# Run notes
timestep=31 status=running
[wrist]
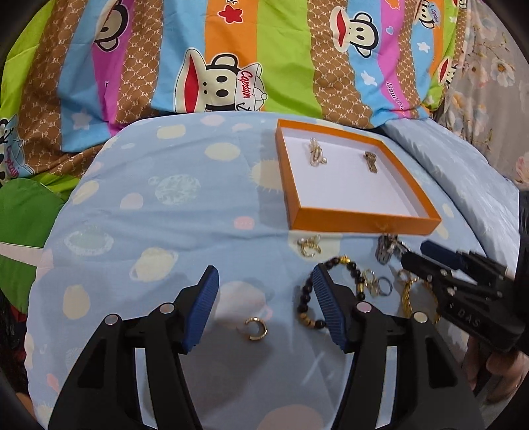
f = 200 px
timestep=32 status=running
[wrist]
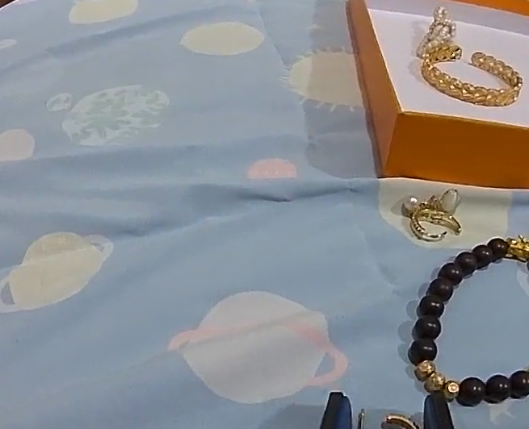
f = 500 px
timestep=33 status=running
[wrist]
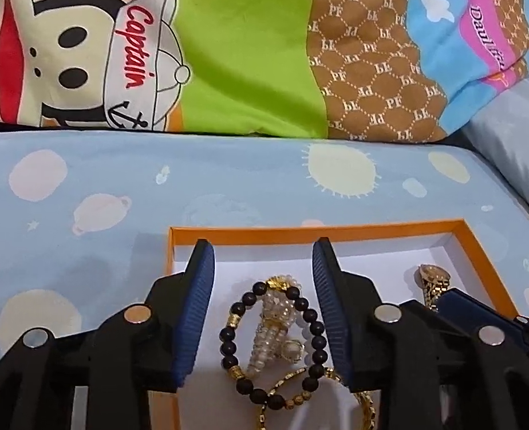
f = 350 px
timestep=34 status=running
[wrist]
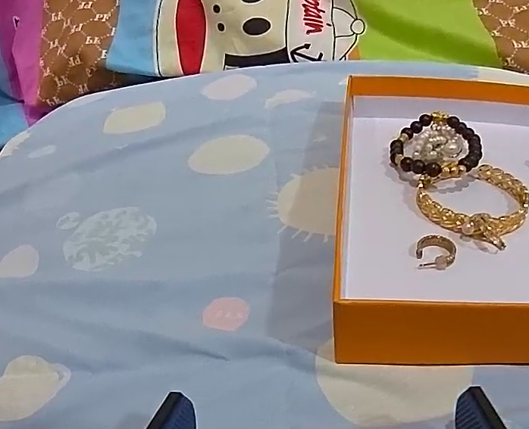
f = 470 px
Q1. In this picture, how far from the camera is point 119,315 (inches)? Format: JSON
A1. {"result_in": 7.4}

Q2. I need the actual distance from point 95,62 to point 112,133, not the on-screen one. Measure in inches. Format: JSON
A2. {"result_in": 7.2}

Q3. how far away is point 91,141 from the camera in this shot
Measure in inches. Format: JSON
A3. {"result_in": 13.3}

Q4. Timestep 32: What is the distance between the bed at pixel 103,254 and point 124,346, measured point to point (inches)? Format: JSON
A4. {"result_in": 1.5}

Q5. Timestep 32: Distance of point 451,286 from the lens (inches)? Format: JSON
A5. {"result_in": 5.9}

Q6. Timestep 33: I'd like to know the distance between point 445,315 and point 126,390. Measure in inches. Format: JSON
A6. {"result_in": 6.3}

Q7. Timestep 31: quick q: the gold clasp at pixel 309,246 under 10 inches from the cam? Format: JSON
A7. {"result": true}

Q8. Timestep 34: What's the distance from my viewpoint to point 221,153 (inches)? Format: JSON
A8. {"result_in": 11.4}

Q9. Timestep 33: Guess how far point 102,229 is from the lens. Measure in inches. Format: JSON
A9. {"result_in": 8.0}

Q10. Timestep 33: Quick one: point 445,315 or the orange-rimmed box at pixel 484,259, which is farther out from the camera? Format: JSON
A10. {"result": "orange-rimmed box at pixel 484,259"}

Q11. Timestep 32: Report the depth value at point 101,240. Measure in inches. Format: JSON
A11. {"result_in": 6.7}

